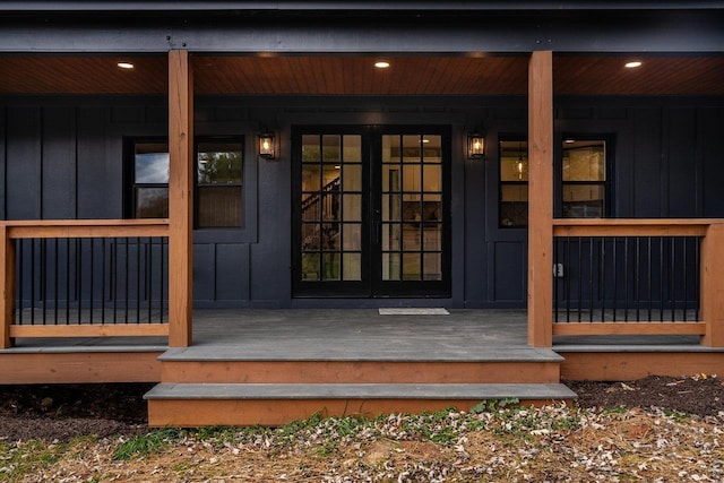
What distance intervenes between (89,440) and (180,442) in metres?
0.62

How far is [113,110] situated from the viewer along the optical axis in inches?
225

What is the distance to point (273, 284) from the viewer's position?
574 cm

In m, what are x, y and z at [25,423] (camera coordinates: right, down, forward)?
(-2.40, 1.30, 3.56)

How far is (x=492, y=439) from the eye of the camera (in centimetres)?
302

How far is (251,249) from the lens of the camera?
574 centimetres

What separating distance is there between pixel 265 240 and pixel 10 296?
8.25 feet

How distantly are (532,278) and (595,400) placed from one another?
3.15 ft

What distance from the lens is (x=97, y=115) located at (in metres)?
5.71

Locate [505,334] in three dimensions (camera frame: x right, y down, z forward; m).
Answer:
(1.24, 0.80, 4.30)

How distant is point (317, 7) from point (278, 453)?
315cm

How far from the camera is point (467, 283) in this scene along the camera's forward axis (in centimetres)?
575

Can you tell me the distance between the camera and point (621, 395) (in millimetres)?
3543

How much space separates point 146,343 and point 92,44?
7.88 ft

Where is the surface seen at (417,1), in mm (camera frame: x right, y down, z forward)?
(426, -1826, 3795)

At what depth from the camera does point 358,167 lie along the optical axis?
581cm

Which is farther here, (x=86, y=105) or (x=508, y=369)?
(x=86, y=105)

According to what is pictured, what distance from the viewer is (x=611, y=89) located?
17.8 ft

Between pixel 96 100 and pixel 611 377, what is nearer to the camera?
pixel 611 377

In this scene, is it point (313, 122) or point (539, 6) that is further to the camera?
point (313, 122)

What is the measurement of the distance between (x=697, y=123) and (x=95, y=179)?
6950mm
